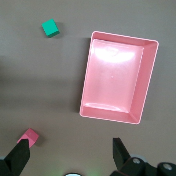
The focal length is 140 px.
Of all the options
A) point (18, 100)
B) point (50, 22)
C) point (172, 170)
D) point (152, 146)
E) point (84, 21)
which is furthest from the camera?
point (152, 146)

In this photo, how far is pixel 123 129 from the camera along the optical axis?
683 millimetres

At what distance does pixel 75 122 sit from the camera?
0.67 meters

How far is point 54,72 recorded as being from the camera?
62.1cm

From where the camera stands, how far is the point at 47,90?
2.090 ft

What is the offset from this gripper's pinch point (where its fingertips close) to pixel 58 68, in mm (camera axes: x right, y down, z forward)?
(-112, -147, 456)

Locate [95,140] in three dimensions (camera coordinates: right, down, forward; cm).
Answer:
(3.6, 25.4, 69.1)

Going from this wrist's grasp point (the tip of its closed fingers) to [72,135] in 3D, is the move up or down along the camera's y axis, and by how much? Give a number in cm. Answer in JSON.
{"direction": "down", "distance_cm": 17.2}

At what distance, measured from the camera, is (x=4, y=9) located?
0.56 meters

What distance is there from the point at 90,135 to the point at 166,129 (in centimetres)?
36.3

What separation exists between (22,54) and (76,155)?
1.791 ft

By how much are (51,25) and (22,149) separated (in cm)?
50.9

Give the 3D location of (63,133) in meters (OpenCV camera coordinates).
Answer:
(-0.119, 0.220, 0.680)

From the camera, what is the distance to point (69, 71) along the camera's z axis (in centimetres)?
62.2

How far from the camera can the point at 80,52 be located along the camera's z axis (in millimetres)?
608

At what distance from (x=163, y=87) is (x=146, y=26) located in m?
0.27

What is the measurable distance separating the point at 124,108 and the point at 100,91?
0.14m

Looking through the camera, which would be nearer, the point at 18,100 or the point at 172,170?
the point at 172,170

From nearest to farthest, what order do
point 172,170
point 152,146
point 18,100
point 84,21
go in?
point 172,170 → point 84,21 → point 18,100 → point 152,146

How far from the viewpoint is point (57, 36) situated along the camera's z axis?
0.59 m

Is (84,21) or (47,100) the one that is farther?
(47,100)

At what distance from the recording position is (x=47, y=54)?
1.985 ft

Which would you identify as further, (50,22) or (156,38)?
(156,38)

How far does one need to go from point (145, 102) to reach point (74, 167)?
47.9 centimetres

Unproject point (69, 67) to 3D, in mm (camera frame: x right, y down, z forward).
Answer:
(-82, -89, 619)

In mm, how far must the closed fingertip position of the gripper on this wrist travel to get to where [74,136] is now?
553

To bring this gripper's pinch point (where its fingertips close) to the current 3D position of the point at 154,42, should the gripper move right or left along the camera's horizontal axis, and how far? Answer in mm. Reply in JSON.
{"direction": "right", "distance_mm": 257}
